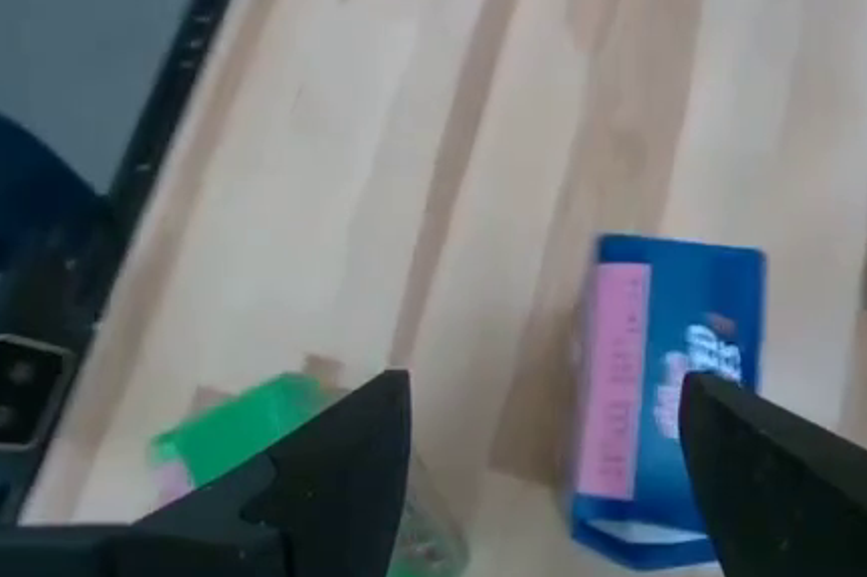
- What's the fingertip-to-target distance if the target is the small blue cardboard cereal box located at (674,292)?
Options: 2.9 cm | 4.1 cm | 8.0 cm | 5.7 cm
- 5.7 cm
